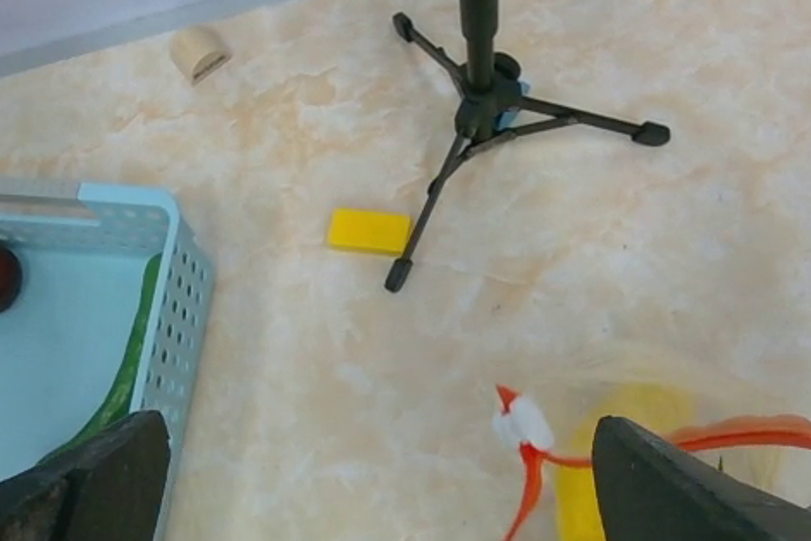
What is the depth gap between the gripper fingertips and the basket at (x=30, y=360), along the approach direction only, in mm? 225 millimeters
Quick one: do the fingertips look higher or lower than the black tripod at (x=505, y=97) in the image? lower
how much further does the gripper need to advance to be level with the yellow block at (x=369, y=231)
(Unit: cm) 27.4 centimeters
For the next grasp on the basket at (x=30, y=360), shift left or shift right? left
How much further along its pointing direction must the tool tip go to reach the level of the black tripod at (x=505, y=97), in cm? 30.3 centimeters
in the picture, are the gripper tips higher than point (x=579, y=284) no
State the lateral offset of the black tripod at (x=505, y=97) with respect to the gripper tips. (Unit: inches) right by 3.0 inches
